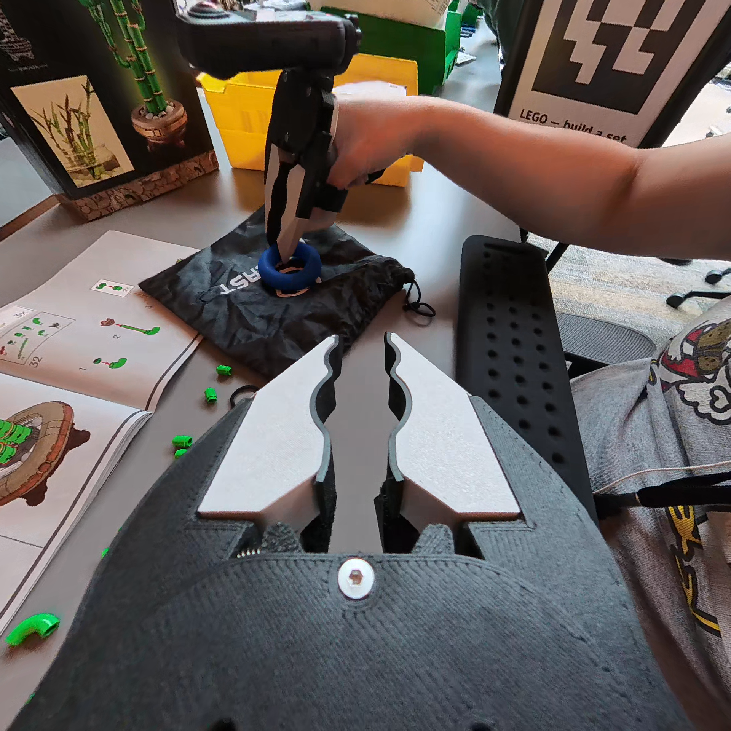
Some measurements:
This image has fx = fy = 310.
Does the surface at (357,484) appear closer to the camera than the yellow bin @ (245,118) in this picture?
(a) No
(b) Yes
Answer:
(b)
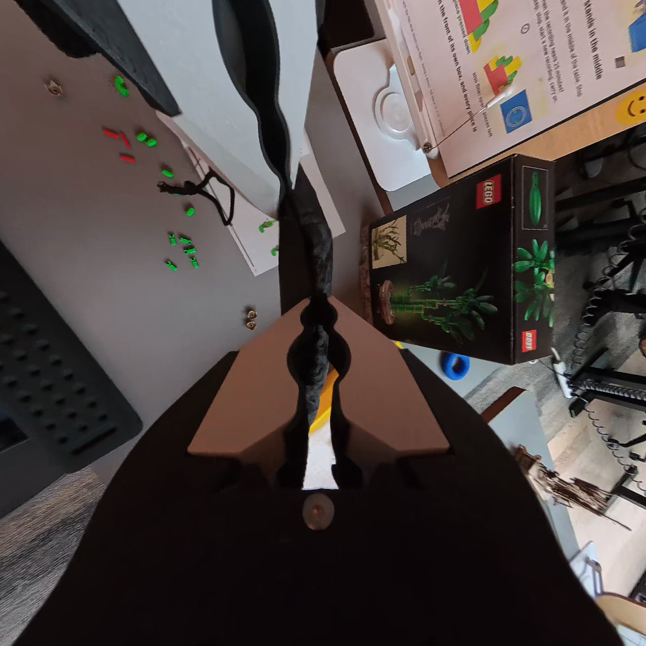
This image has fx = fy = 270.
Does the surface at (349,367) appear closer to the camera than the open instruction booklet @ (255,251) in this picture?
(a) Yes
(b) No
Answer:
(a)
